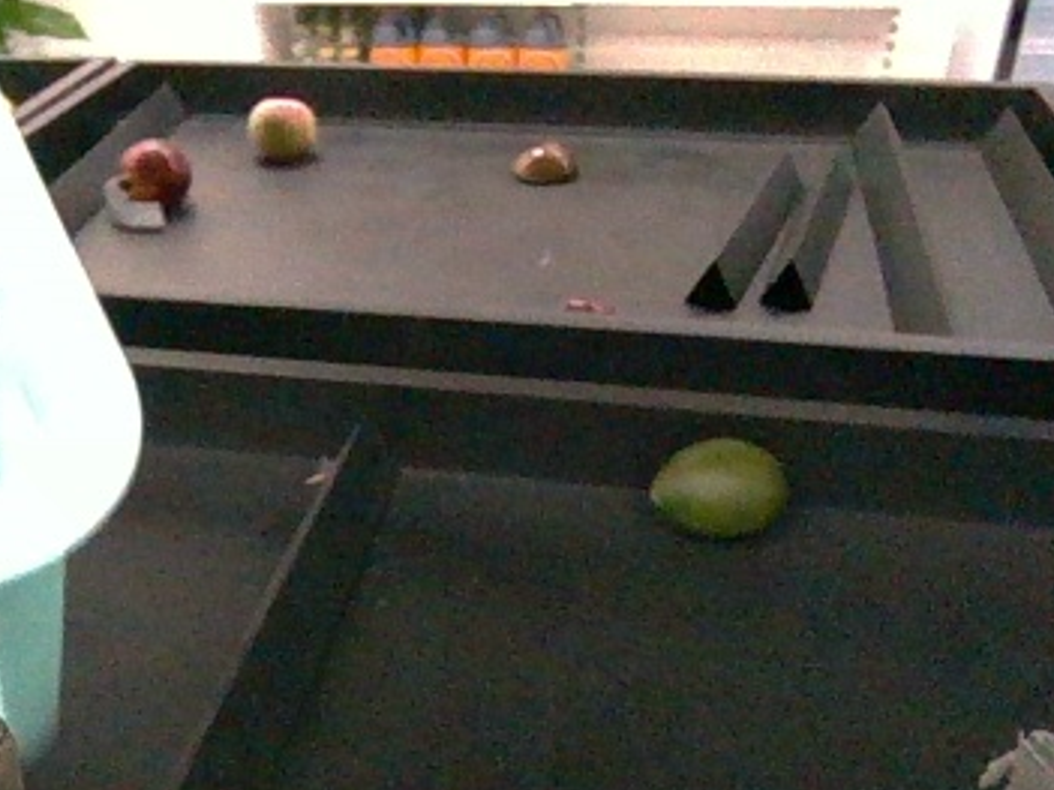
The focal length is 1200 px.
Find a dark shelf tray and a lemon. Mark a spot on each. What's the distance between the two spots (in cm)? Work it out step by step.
Dark shelf tray: pixel (722, 743), depth ≈ 66.5 cm
Lemon: pixel (722, 488), depth ≈ 79.8 cm
Gap in the image plane ≈ 14.8 cm
Depth gap = 79.8 − 66.5 = 13.3 cm
Straight-line distance = √(gap in the image plane² + depth gap²) = √(14.8² + 13.3²) = 19.9 cm
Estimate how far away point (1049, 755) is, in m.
0.095
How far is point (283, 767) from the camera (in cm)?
65.1
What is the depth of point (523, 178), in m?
1.108
